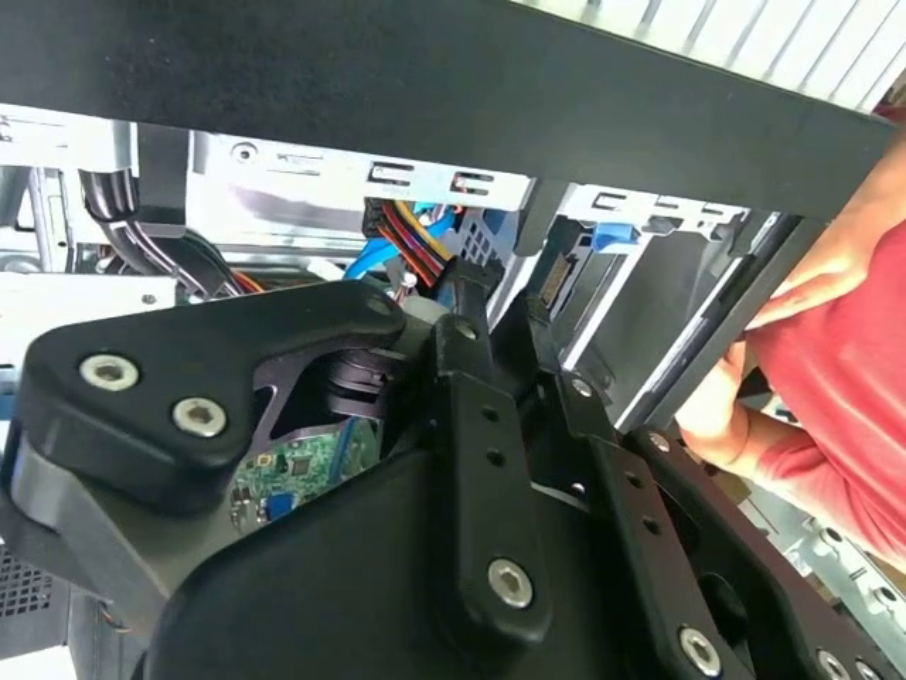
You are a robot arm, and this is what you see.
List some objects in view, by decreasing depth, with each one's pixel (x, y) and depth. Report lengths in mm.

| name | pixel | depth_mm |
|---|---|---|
| blue cable | [605, 235] | 191 |
| multicolored wire bundle | [402, 233] | 168 |
| black cable bundle | [112, 199] | 141 |

